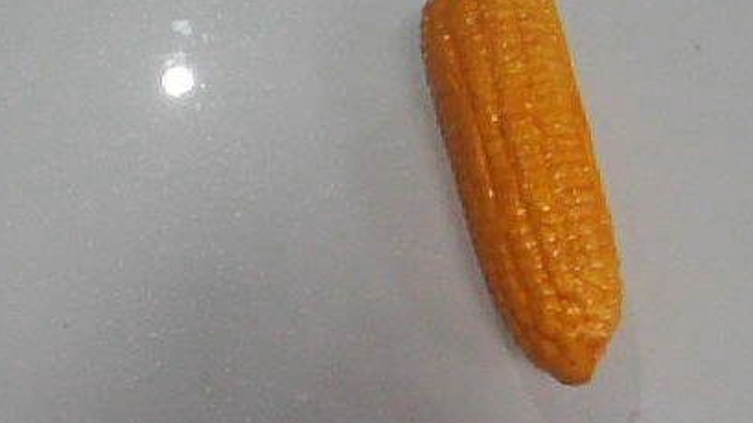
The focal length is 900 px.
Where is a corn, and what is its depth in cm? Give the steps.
Location: (514, 125)
Edge pixels: (459, 191), (593, 156)
Apparent size = √((593 − 459)² + (191 − 156)²) = 138 px
Physical size ≈ 4.0 cm
Depth = focal length × physical size / apparent size = 900 × 4.0 / 138 = 26.1 cm
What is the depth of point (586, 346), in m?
0.263
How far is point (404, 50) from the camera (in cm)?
33.1
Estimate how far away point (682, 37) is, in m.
0.321
